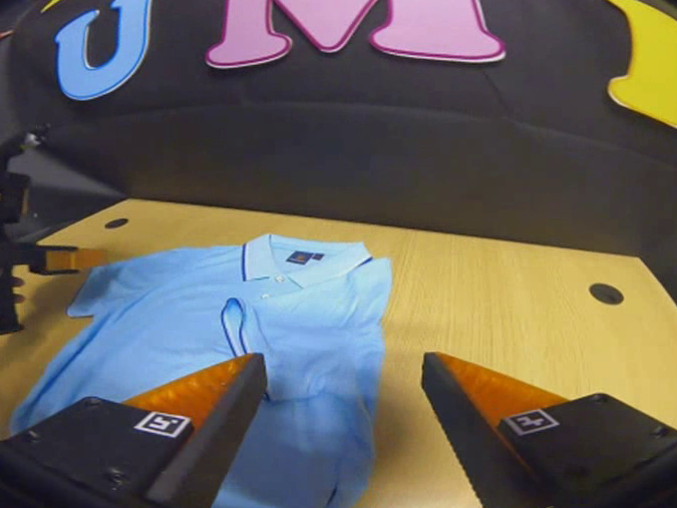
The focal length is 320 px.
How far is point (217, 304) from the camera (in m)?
0.333
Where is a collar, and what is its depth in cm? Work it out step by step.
Location: (345, 254)
Endpoints: (242, 256), (356, 267)
Apparent size = sqrt((356 - 242)**2 + (267 - 256)**2) = 115 px
True size ~ 15.5 cm
Distance from the camera = focal length * true size / apparent size = 320 * 15.5 / 115 = 43.1 cm
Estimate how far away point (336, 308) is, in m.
0.338
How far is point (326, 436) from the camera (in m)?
0.197
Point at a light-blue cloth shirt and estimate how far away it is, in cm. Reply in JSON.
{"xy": [190, 307], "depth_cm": 32.3}
